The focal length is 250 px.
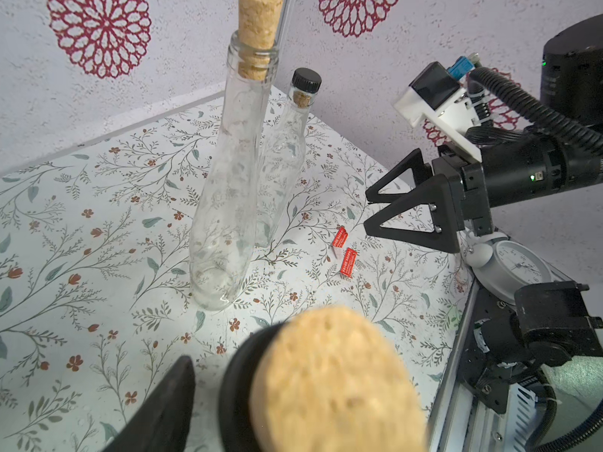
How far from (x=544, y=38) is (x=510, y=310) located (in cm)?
45.8

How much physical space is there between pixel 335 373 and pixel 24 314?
41.3cm

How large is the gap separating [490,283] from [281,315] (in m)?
0.424

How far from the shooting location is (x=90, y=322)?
29.0 centimetres

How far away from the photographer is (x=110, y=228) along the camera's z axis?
0.360 meters

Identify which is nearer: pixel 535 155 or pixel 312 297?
pixel 535 155

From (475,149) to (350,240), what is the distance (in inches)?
11.16

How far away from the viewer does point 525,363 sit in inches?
17.96

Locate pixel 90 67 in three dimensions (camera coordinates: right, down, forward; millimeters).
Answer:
(-377, -267, 399)

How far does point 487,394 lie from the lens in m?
0.424

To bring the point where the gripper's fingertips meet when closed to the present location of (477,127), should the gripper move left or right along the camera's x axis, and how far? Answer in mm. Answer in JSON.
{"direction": "right", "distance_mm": 171}

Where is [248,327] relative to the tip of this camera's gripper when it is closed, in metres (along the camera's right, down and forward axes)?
(-0.065, 0.087, 0.263)

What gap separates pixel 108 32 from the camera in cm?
39.4

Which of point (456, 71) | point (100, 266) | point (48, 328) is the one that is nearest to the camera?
point (456, 71)

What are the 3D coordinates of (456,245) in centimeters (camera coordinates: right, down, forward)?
(13.9, 1.7, 25.6)

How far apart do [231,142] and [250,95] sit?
0.033 meters

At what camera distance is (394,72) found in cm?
63.7

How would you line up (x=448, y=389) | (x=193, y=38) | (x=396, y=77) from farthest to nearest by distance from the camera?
(x=396, y=77) > (x=193, y=38) > (x=448, y=389)

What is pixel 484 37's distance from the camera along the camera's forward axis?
1.765ft

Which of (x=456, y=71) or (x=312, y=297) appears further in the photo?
(x=312, y=297)

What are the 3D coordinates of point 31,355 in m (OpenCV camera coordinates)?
(-0.316, 0.143, 0.254)

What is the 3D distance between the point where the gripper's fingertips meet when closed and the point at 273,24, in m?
0.146

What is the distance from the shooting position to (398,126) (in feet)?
2.286

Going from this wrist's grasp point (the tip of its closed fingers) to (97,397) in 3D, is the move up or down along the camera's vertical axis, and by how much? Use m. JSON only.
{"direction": "down", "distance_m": 0.134}

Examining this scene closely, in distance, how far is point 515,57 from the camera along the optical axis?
53.5cm

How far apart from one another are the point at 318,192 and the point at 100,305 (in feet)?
1.392

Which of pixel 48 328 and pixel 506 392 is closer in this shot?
pixel 48 328
